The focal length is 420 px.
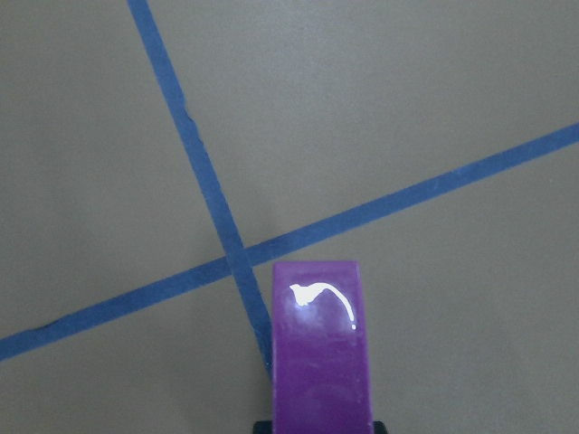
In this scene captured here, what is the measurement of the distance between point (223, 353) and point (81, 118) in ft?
0.46

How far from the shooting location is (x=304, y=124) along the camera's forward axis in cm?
22.3

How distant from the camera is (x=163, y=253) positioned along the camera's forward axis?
208 mm

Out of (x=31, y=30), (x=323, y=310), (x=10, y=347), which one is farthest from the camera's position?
(x=31, y=30)

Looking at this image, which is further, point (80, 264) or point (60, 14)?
point (60, 14)

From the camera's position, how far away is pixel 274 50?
229mm

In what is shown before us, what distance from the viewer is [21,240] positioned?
20.5 cm

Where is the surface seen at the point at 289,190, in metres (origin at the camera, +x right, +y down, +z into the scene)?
(0.000, -0.015, 0.217)

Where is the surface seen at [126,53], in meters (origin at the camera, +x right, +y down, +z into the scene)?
(-0.087, -0.088, 0.224)

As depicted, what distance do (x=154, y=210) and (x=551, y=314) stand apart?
0.681 ft

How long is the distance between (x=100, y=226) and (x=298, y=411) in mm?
133

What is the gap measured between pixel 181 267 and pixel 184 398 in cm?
6.1

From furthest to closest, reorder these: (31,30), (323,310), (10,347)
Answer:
(31,30) → (10,347) → (323,310)

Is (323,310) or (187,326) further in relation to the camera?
(187,326)

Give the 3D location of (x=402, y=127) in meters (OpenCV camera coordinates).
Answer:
(0.060, -0.050, 0.225)

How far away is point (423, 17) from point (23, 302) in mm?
257

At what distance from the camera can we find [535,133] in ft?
0.75

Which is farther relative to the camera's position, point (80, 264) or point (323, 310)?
point (80, 264)

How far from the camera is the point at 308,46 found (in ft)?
0.76

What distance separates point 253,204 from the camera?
0.21m

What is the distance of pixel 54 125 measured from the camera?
0.707 feet

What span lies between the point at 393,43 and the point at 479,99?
5.6 centimetres

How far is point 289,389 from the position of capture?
14.0 cm
